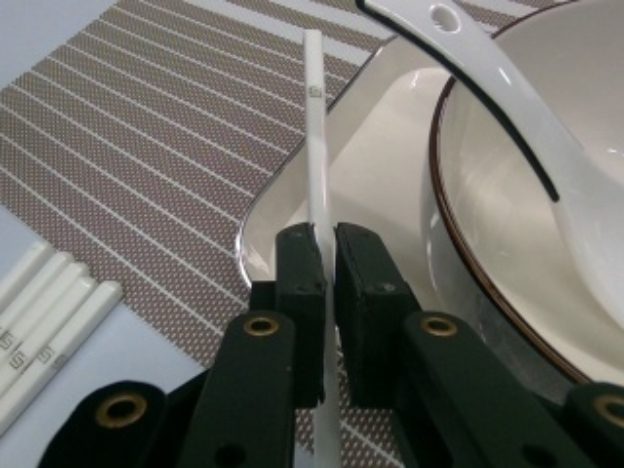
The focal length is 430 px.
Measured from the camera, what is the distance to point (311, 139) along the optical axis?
117 millimetres

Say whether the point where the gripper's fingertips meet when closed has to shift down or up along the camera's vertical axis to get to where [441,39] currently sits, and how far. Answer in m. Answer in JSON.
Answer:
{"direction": "up", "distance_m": 0.050}

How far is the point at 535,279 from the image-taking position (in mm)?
139

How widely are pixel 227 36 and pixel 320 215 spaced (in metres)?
0.168

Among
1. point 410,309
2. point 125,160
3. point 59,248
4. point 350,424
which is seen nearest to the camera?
point 410,309

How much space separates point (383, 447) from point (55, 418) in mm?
105

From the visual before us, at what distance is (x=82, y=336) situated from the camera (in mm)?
144

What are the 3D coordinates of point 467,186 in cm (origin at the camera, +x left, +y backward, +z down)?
(-4.6, -12.9, -1.4)

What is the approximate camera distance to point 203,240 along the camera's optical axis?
0.164 m

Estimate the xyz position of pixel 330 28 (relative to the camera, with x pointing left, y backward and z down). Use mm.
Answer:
(-9, -223, -108)

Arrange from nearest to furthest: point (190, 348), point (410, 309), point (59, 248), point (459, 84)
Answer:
point (410, 309)
point (459, 84)
point (190, 348)
point (59, 248)

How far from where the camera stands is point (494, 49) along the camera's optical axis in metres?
0.100

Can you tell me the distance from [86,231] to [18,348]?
51 mm

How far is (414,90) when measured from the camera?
193 millimetres

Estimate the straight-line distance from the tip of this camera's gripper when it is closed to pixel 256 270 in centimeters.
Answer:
3.6

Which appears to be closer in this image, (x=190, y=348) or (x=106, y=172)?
(x=190, y=348)

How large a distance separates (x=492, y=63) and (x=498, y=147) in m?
0.040

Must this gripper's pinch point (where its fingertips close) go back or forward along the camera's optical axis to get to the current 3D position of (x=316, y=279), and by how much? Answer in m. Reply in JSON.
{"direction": "back", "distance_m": 0.033}

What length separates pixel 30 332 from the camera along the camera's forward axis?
0.142m

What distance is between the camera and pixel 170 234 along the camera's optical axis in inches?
6.53

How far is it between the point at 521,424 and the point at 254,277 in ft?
0.319

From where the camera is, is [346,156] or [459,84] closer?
[459,84]

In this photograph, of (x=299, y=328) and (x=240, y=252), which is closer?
(x=299, y=328)

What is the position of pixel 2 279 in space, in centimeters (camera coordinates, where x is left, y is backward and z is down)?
(11.7, -15.4, 1.7)

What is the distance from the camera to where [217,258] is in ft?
0.523

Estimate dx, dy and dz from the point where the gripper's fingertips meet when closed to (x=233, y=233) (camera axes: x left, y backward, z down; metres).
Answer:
(0.034, -0.052, -0.007)

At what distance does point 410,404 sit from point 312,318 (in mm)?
21
